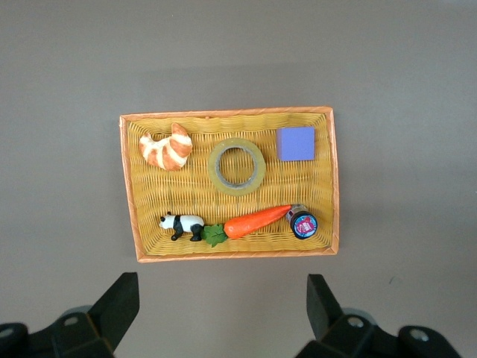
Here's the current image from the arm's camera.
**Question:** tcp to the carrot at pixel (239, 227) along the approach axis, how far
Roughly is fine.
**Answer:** Estimated 0.41 metres.

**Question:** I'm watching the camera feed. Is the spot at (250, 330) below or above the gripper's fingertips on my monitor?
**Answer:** The spot at (250, 330) appears below the gripper's fingertips in the photo.

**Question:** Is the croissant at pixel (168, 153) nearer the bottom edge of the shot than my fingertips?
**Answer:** No.

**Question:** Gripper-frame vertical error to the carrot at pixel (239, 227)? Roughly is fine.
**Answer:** The TCP, moving up or down in the tool frame to center on the carrot at pixel (239, 227), needs to go 0.06 metres down.

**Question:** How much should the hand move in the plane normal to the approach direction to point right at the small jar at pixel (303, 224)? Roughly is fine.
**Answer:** The in-plane displacement from the gripper axis to the small jar at pixel (303, 224) amounts to 0.12 metres right and 0.05 metres down.

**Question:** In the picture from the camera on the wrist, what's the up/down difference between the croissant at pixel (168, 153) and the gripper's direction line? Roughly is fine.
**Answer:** I'd say 0.08 metres up.

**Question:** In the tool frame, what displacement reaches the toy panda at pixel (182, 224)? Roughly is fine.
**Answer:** Go 0.11 metres left, 0.06 metres down and 0.42 metres forward.

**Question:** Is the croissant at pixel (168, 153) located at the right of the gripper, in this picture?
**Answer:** no

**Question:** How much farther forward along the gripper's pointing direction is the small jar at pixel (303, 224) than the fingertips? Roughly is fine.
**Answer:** Approx. 0.36 metres.

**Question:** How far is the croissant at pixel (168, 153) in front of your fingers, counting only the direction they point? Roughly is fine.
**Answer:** Estimated 0.39 metres.

